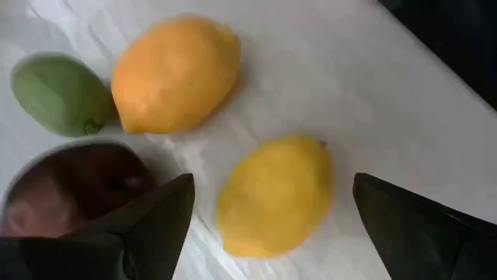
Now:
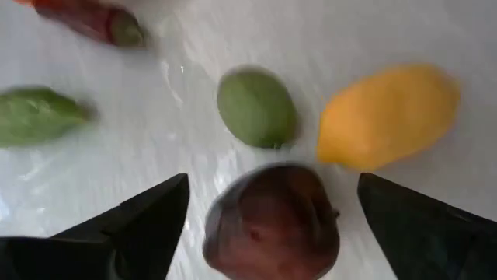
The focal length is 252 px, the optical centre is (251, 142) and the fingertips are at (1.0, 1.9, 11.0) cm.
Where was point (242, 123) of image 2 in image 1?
[40, 111]
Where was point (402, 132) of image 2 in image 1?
[170, 85]
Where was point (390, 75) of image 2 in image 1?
[155, 31]
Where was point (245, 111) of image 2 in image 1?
[37, 99]
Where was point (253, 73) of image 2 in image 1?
[39, 60]
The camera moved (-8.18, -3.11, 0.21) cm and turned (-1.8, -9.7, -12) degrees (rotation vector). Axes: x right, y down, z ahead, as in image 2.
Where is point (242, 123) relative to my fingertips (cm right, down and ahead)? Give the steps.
In image 1: (40, 111)
Lens distortion: small
Without the rotation = (40, 111) rotated by (1.8, 9.7, 12) degrees = (113, 72)
Shift in x = 113 − 242 = -129 px
Pixels from centre = 113 − 251 = -138 px
Depth = (focal length × move right − pixels from centre × move ahead) / shift = (252 × (-8.18) − (-138) × 0.21) / (-129) = (-2061.36 − (-28.98)) / (-129) = -2032.38 / (-129) = 15.8 cm
Right of the camera = (x − centre x) × depth / focal length = (242 − 251) × 15.8 / 252 = -0.6 cm
Down from the camera = (y − centre y) × depth / focal length = (123 − 142) × 15.8 / 252 = -1.2 cm
Offset = (right, down, depth) − fingertips = (-0.6, -1.2, 15.8) − (1.0, 1.9, 11.0) = (-1.6, -3.1, 4.8) cm
Between the fingers? no
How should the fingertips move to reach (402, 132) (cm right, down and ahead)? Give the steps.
In image 1: (170, 85)
Lens distortion: small
Without the rotation = (170, 85) rotated by (1.8, 9.7, 12) degrees = (228, 68)
Shift in x = 228 − 402 = -174 px
Pixels from centre = 228 − 251 = -23 px
Depth = (focal length × move right − pixels from centre × move ahead) / shift = (252 × (-8.18) − (-23) × 0.21) / (-174) = (-2061.36 − (-4.83)) / (-174) = -2056.53 / (-174) = 11.8 cm
Right of the camera = (x − centre x) × depth / focal length = (402 − 251) × 11.8 / 252 = 7.1 cm
Down from the camera = (y − centre y) × depth / focal length = (132 − 142) × 11.8 / 252 = -0.5 cm
Offset = (right, down, depth) − fingertips = (7.1, -0.5, 11.8) − (1.0, 1.9, 11.0) = (6.1, -2.4, 0.8) cm
Between the fingers? no
